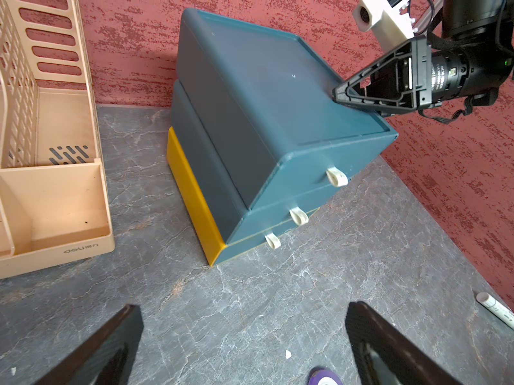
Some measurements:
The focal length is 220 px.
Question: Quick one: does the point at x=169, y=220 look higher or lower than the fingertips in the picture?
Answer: higher

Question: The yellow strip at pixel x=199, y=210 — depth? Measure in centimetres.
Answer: around 29.9 centimetres

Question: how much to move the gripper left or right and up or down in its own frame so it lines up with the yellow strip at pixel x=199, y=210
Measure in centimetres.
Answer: 6.3 centimetres to the left / 7.0 centimetres down

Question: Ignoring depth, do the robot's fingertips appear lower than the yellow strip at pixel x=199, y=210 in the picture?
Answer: yes

